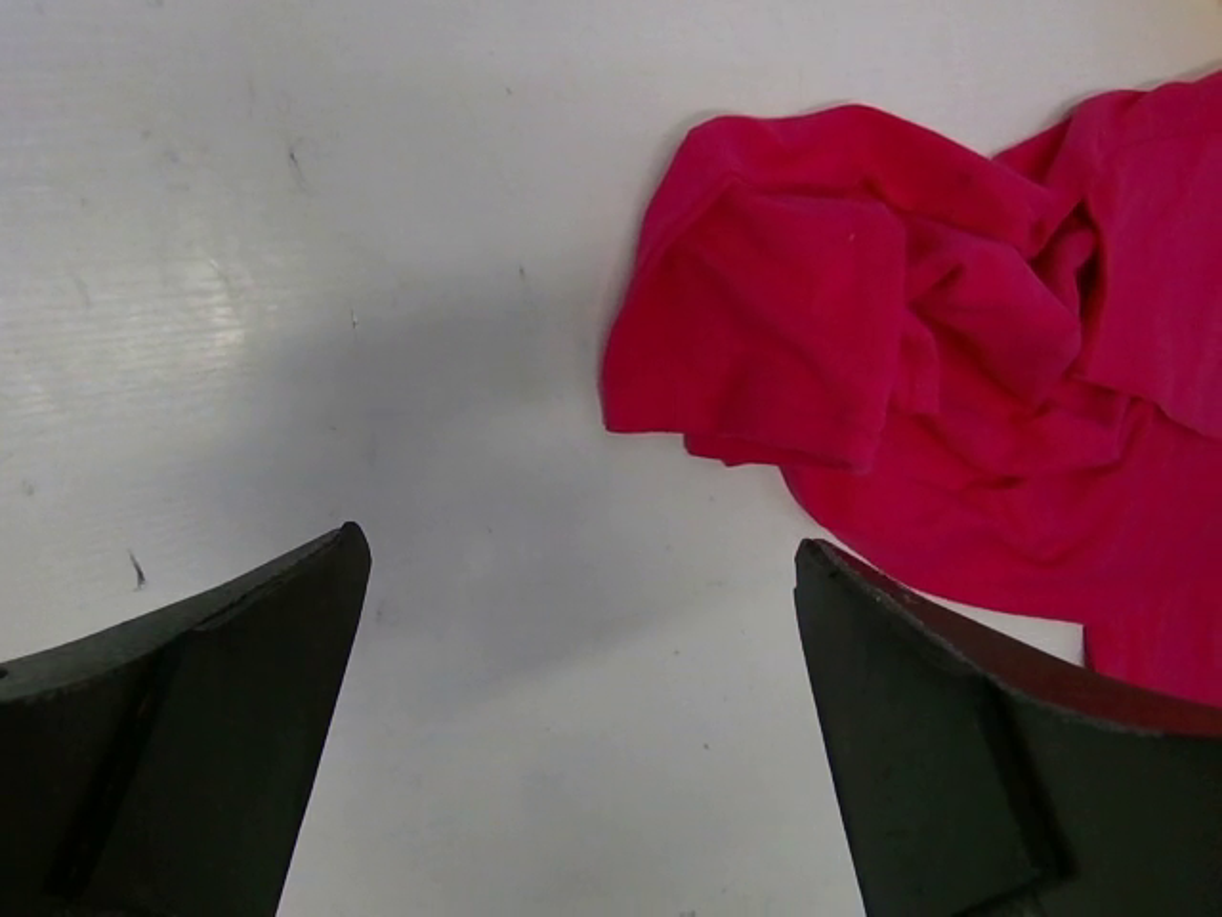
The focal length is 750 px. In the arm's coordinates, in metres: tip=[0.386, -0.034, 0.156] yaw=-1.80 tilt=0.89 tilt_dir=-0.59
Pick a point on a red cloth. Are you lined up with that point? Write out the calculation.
Red cloth: at (965, 344)
Spot straight below the gripper: (443, 485)
Gap right in the picture ≈ 0.232 m
Gap up in the picture ≈ 0.061 m
Picture right, in the arm's axes = (cos(yaw), sin(yaw)) = (cos(-1.80), sin(-1.80)) = (-0.227, -0.974)
Picture up, in the arm's axes = (-sin(yaw), cos(yaw)) = (0.974, -0.227)
Move = gap right × picture right + gap up × picture up = 0.232 × (-0.227, -0.974) + 0.061 × (0.974, -0.227) = (0.007, -0.240) m
Goal = tip + move = (0.386, -0.034) + (0.007, -0.240) = (0.393, -0.274) m
Distance to move = √(0.007² + (-0.240)²) = 0.240 m
Lined up (within 0.02 m)? 0.240 ≥ 0.02, so no
